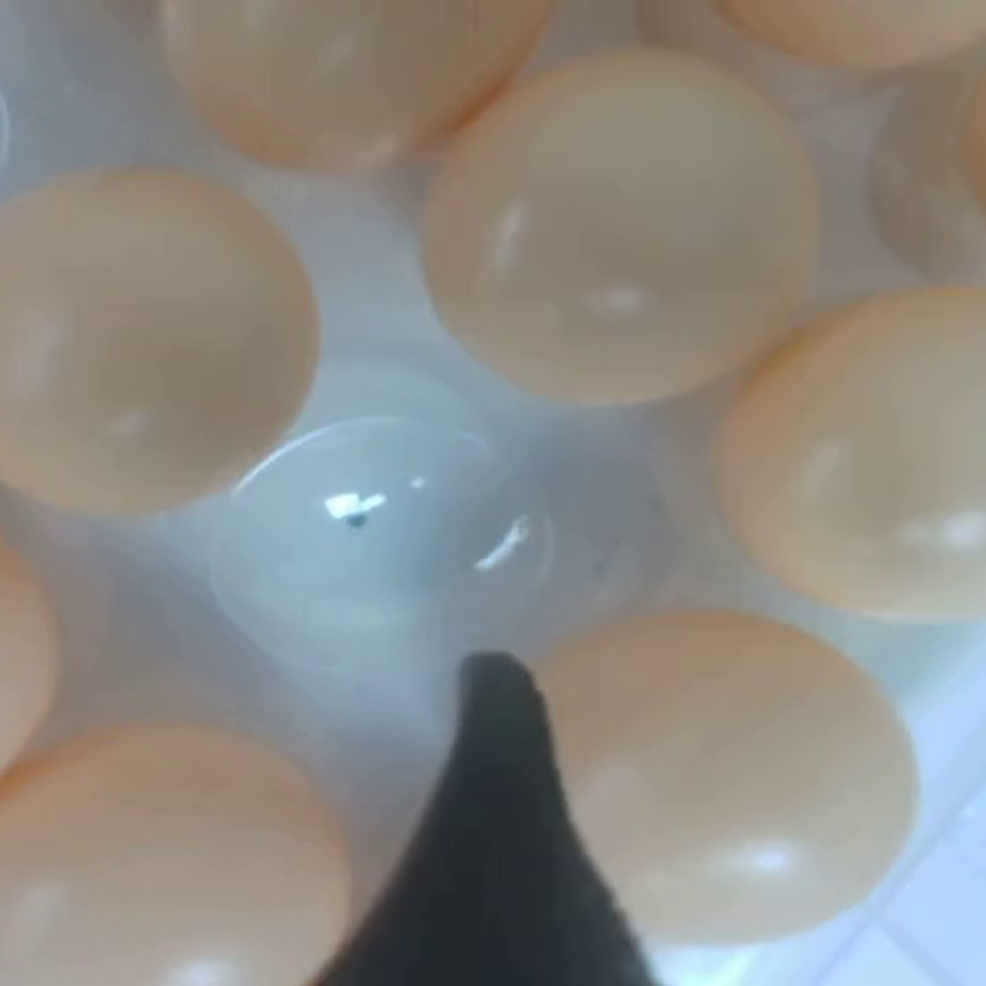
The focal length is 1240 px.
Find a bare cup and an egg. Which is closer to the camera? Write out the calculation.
Bare cup: pixel (385, 539), depth ≈ 18.5 cm
Egg: pixel (740, 789), depth ≈ 14.6 cm
Compare the depths: 14.6 < 18.5
Closer: egg
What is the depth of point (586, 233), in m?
0.144
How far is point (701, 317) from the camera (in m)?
0.145
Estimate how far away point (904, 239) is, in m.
0.174
